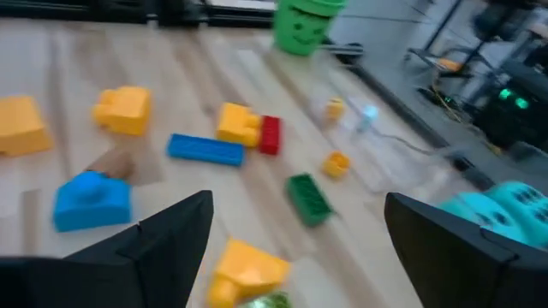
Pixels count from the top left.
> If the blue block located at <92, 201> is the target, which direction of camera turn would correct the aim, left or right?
Left
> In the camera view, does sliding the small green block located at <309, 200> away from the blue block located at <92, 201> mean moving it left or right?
Right
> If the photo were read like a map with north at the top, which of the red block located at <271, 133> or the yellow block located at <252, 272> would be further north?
The red block
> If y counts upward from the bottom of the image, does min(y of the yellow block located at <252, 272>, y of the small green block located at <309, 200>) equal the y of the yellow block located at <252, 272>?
Yes
